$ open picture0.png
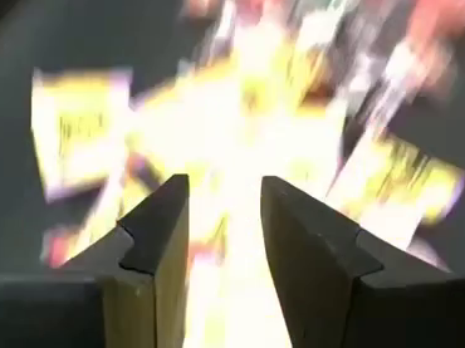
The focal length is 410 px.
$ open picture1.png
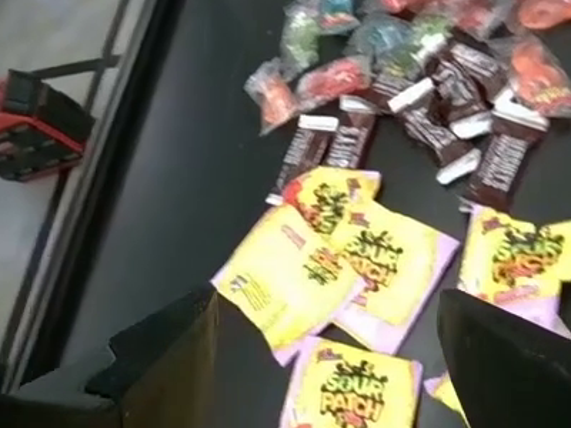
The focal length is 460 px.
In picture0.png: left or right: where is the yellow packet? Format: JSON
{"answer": "left"}
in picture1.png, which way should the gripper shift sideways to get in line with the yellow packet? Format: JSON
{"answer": "right"}
